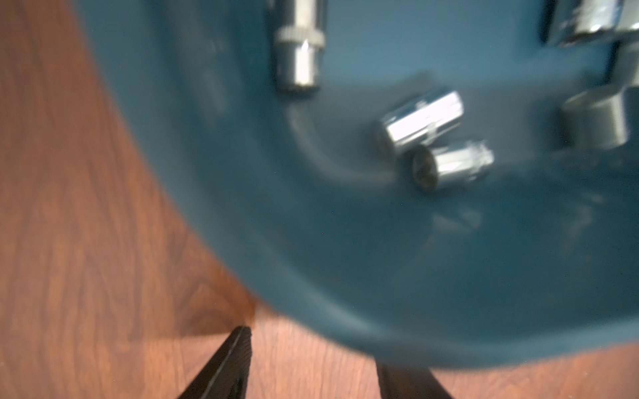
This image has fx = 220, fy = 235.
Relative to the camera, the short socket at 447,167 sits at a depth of 7.7 centimeters.
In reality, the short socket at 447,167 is 1.4 centimeters wide.
